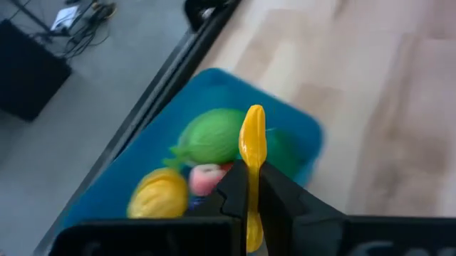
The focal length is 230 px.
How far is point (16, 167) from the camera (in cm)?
170.0
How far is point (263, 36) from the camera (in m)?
0.30
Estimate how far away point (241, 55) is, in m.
0.30
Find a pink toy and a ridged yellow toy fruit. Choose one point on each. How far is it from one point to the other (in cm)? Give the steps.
Pink toy: pixel (206, 173), depth ≈ 18.9 cm
Ridged yellow toy fruit: pixel (160, 195), depth ≈ 18.9 cm
Gap across the image ≈ 4.2 cm
Depth gap = 18.9 - 18.9 = 0.0 cm
Distance = sqrt(gap across the image^2 + depth gap^2) = sqrt(4.2^2 + 0.0^2) = 4.2 cm
